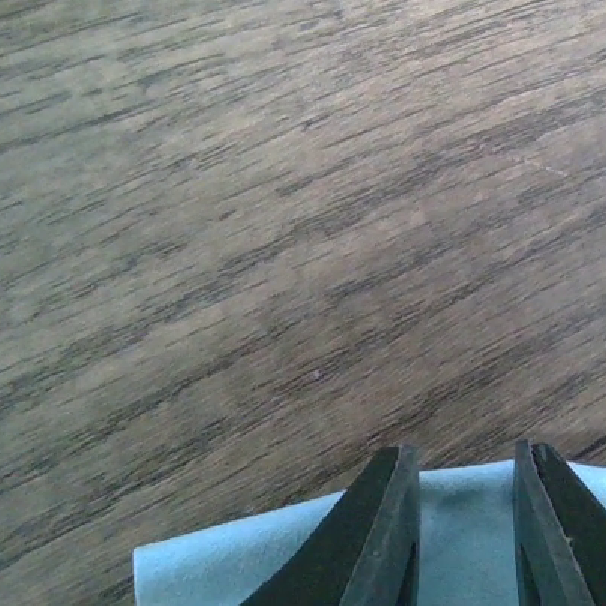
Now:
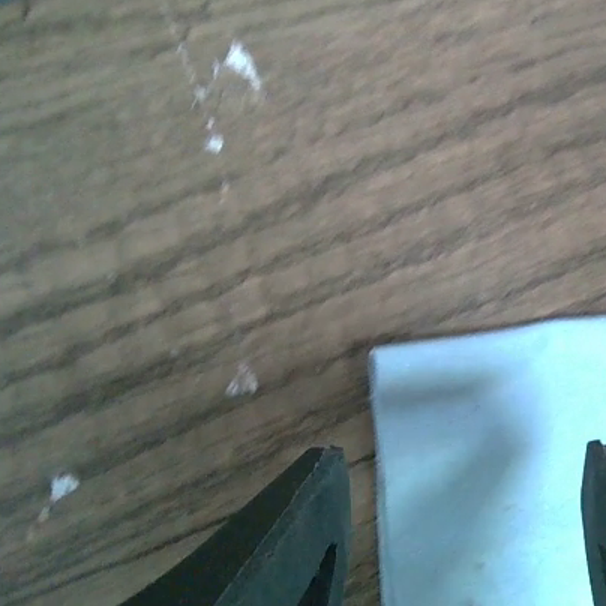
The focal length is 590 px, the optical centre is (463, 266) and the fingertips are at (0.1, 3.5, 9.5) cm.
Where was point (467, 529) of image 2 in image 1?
out of view
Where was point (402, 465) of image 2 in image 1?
out of view
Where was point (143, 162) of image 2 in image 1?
out of view
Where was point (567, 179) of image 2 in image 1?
[360, 331]
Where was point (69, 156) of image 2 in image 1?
out of view
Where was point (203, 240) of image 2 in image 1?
out of view
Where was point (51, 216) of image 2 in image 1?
out of view
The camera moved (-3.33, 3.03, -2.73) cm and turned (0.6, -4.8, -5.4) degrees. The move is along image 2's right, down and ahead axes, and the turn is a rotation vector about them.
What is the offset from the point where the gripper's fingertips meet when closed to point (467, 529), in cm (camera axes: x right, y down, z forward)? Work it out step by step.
In image 1: out of view, so can't triangulate
Estimated depth ≈ 11.2 cm
Right of the camera = (x - centre x) * depth / focal length = (467 - 463) * 11.2 / 590 = 0.1 cm
Down from the camera = (y - centre y) * depth / focal length = (529 - 266) * 11.2 / 590 = 5.0 cm
From the fingertips = (right, down, depth) - fingertips = (0.1, 5.0, 11.2) - (0.1, 3.5, 9.5) = (0.0, 1.5, 1.7) cm
Between the fingers? no
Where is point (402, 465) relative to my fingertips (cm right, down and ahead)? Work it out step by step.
In image 1: out of view, so can't triangulate
Estimated depth ≈ 11.2 cm
Right of the camera = (x - centre x) * depth / focal length = (402 - 463) * 11.2 / 590 = -1.2 cm
Down from the camera = (y - centre y) * depth / focal length = (465 - 266) * 11.2 / 590 = 3.8 cm
From the fingertips = (right, down, depth) - fingertips = (-1.2, 3.8, 11.2) - (0.1, 3.5, 9.5) = (-1.3, 0.3, 1.7) cm
Between the fingers? maybe
